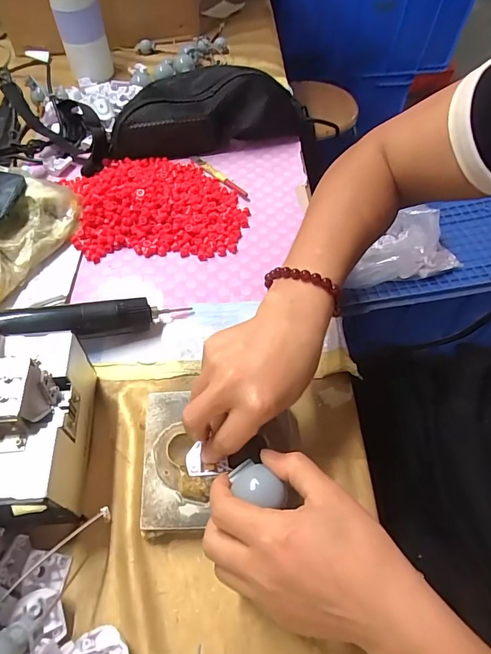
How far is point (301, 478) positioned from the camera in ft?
0.86

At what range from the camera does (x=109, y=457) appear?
0.34 m

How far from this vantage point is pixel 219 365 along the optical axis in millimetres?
274

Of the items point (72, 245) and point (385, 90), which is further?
point (385, 90)

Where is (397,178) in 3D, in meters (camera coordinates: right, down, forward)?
(0.127, -0.127, 0.359)

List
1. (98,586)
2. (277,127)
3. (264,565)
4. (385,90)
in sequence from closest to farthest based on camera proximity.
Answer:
(264,565) → (98,586) → (277,127) → (385,90)

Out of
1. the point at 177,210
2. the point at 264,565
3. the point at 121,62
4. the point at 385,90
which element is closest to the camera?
the point at 264,565

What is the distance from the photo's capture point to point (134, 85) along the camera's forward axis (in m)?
0.66

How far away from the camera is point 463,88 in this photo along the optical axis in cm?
30.2

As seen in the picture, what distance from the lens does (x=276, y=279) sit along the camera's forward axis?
1.067ft

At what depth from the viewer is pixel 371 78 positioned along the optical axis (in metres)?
1.62

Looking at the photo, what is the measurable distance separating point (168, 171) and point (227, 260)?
171 mm

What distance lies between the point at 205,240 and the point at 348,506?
1.049 feet

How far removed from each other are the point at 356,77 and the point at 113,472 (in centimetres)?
169.2

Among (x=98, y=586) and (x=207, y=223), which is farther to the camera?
(x=207, y=223)

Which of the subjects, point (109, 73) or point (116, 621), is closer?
point (116, 621)

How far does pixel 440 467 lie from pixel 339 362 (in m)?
0.16

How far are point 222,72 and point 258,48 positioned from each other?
34.5 cm

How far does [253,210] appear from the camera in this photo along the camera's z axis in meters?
0.52

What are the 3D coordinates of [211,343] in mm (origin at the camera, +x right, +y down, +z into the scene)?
(-25, 11, 289)

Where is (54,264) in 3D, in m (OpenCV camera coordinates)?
(-0.222, -0.073, 0.456)

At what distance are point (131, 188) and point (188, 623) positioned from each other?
0.44 metres

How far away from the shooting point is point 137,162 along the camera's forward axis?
556 millimetres
